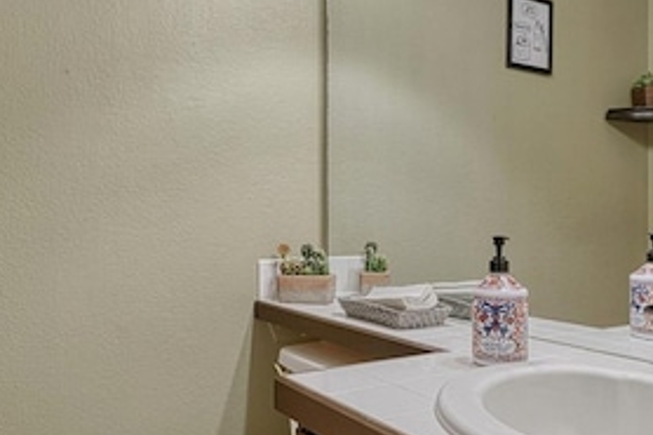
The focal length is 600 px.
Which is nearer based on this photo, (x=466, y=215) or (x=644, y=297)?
(x=644, y=297)

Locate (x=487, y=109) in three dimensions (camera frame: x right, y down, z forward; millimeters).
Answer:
(357, -242, 1384)

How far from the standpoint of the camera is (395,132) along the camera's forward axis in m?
1.66

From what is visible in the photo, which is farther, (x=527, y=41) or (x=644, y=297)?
(x=527, y=41)

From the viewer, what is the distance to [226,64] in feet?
5.55

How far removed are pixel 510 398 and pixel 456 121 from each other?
2.51ft

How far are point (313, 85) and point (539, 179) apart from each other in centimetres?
83

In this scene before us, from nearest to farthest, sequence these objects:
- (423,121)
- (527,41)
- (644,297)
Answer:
(644,297) < (527,41) < (423,121)

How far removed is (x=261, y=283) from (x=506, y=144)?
79cm

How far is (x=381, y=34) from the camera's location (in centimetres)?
173

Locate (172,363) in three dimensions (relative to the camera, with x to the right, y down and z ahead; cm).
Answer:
(-43, 40, 160)

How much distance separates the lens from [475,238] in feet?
4.55

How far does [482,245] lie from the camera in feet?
4.46

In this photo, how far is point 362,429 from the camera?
767 millimetres

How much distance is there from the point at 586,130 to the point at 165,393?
1204mm

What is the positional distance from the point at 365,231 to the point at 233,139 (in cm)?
47

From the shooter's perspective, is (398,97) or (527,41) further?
(398,97)

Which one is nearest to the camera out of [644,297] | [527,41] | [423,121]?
[644,297]

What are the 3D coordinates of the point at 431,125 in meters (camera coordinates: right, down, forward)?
(0.26, -0.23, 1.55)

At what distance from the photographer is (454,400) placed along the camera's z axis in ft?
2.53

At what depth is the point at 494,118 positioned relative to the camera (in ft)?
4.48

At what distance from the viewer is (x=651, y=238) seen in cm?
108

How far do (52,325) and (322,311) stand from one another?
2.23 ft
